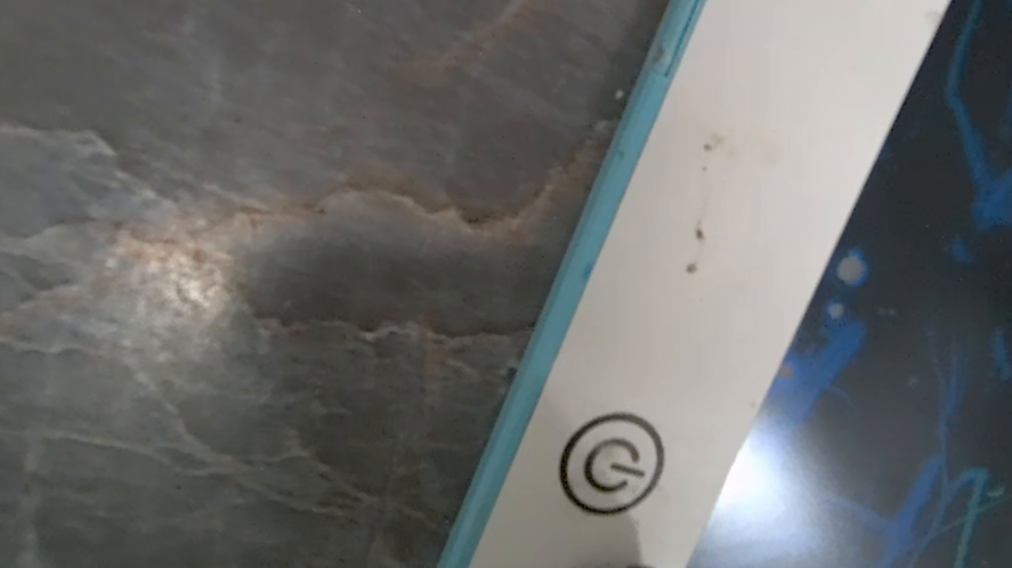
Q1. To pick up the round button located at (x=616, y=455), how wide is it across (millimetres)?
A1. around 12 millimetres

Q2. depth from camera for the round button located at (x=616, y=455)
Use millimetres.
A2. around 92 millimetres

